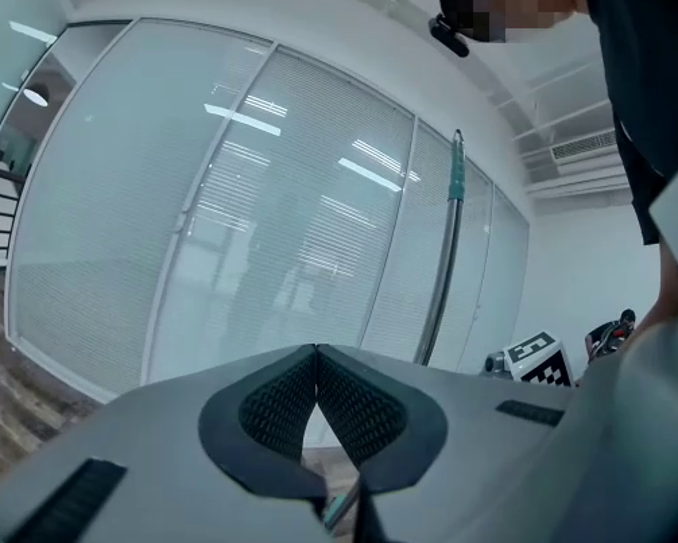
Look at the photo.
Checking: how far is the spot at pixel x=175, y=328 from my camera right now? Reply in plain English.
=> The picture puts the spot at pixel x=175, y=328 at a depth of 733 millimeters.
Length of the straight line joining the spot at pixel x=382, y=266 and the spot at pixel x=376, y=310? Reply in plain English.
=> Straight-line distance, the spot at pixel x=382, y=266 to the spot at pixel x=376, y=310: 253 millimeters.
Range to the spot at pixel x=376, y=310? Reply in plain English.
=> In camera coordinates, the spot at pixel x=376, y=310 has a depth of 1159 millimeters.
Estimate how far the spot at pixel x=301, y=105 lies from the spot at pixel x=287, y=173 in the physical scene. Reply in plain English.
=> A string stretched from the spot at pixel x=287, y=173 to the spot at pixel x=301, y=105 would measure 411 millimeters.
How far away from the viewer does the spot at pixel x=382, y=266 sit? Reply in plain English.
=> The depth of the spot at pixel x=382, y=266 is 1148 millimeters.
Which lies at the greater depth: the spot at pixel x=287, y=173 or the spot at pixel x=359, y=204? Reply in plain English.
=> Ranking the spot at pixel x=287, y=173 and the spot at pixel x=359, y=204 by depth, the farther comes out as the spot at pixel x=359, y=204.
Which is further into the scene, the spot at pixel x=301, y=105 or the spot at pixel x=409, y=218? Reply in plain English.
=> Comparing the spot at pixel x=301, y=105 with the spot at pixel x=409, y=218, the object at greater depth is the spot at pixel x=409, y=218.
Calculate the distance from the spot at pixel x=409, y=218 to the spot at pixel x=359, y=204. Reply in plain English.
=> From the spot at pixel x=409, y=218 to the spot at pixel x=359, y=204 it is 355 millimeters.
